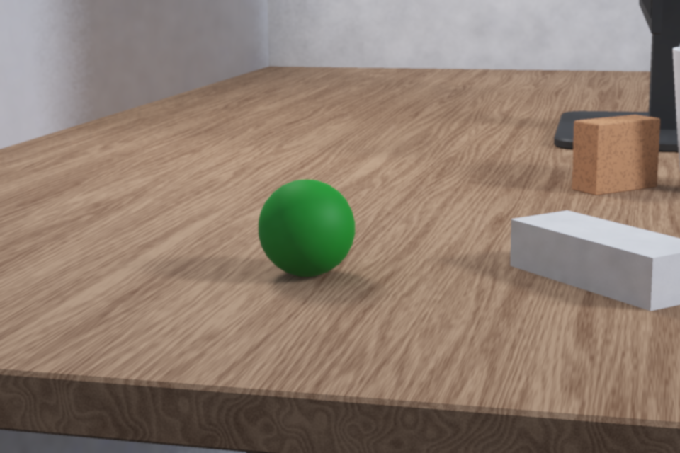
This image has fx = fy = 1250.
In the real scene, the block located at 599,257 and the ball located at 306,228 are separated by 0.162 m, point to point.
Seen from the camera, the box located at 615,154 lies at a depth of 0.959 m.
Between the box located at 615,154 and the spot at pixel 130,221, the distance is 0.373 m.
The vector from the spot at pixel 93,27 to the spot at pixel 621,238 has a length of 0.867 m.
The segment joining the spot at pixel 671,431 and the spot at pixel 49,340 has a length of 0.300 m.
